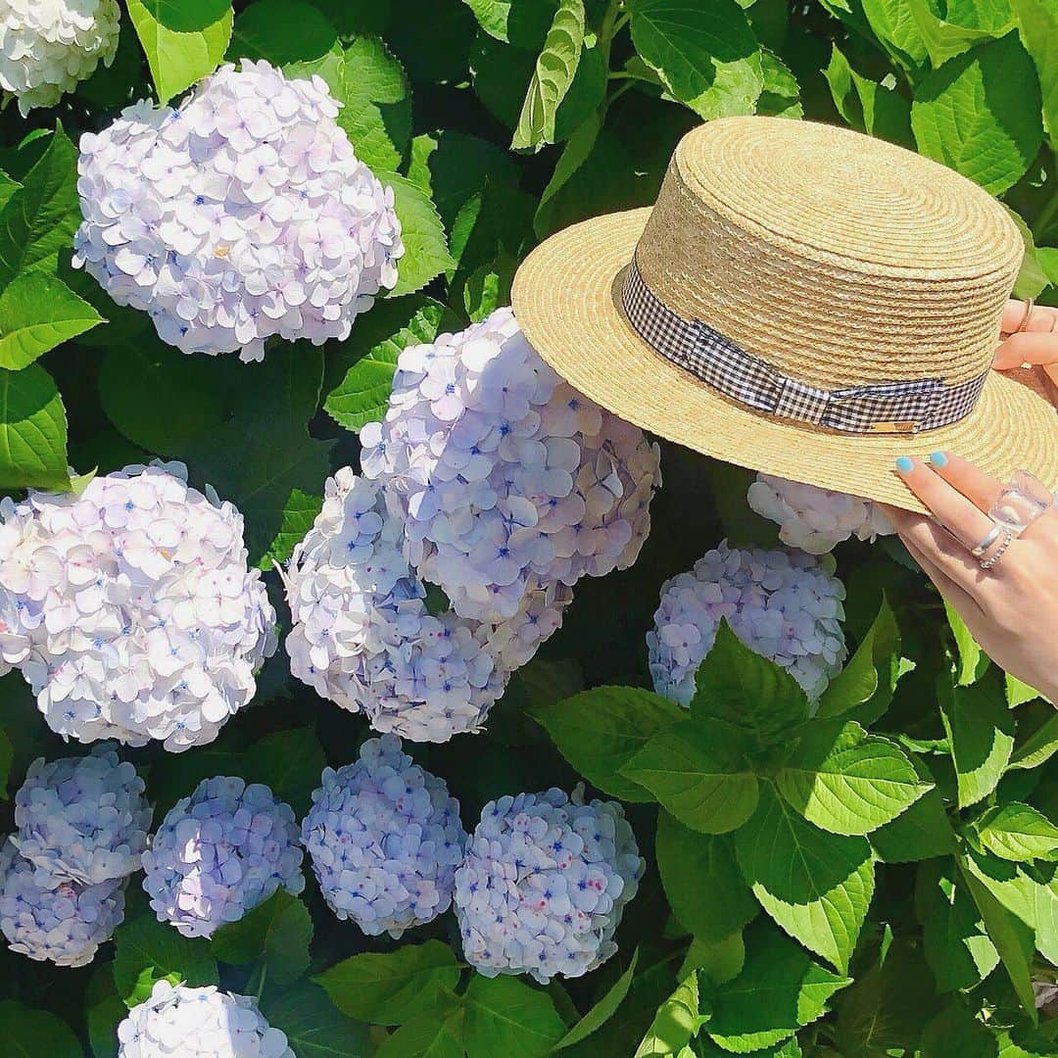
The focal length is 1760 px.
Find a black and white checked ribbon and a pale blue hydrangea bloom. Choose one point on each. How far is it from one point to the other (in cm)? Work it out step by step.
Black and white checked ribbon: at (788, 391), depth: about 84.4 cm
Pale blue hydrangea bloom: at (384, 841), depth: about 109.1 cm
Offset across the image: about 33.6 cm
Depth offset = 109.1 - 84.4 = 24.7 cm
Distance = sqrt(offset across the image^2 + depth offset^2) = sqrt(33.6^2 + 24.7^2) = 41.7 cm
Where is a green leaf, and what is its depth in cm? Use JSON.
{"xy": [806, 878], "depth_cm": 101.7}
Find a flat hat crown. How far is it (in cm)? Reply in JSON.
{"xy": [830, 254], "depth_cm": 80.9}
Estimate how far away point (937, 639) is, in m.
1.168
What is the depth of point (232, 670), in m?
0.991
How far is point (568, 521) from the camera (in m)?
0.924
